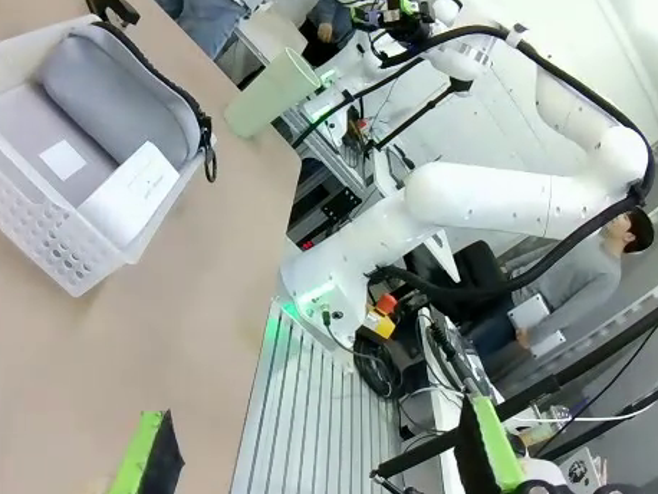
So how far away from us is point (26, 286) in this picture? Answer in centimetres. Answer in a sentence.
The range from the camera to point (26, 286) is 34.9 centimeters.

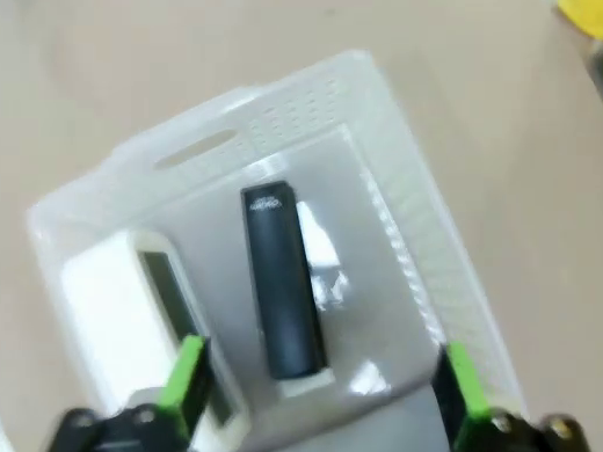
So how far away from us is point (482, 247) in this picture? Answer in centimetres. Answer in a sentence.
The range from the camera to point (482, 247) is 24.8 centimeters.

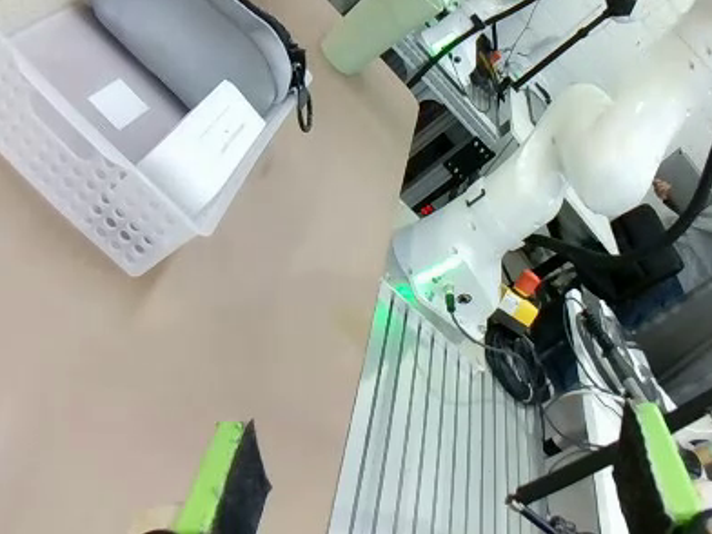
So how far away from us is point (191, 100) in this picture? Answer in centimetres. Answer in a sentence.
The range from the camera to point (191, 100) is 54.3 centimeters.

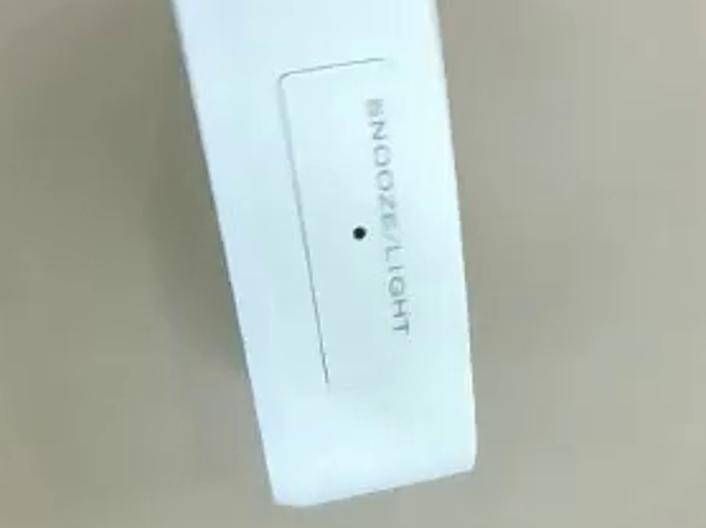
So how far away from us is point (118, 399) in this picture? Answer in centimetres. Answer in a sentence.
The range from the camera to point (118, 399) is 26.8 centimeters.

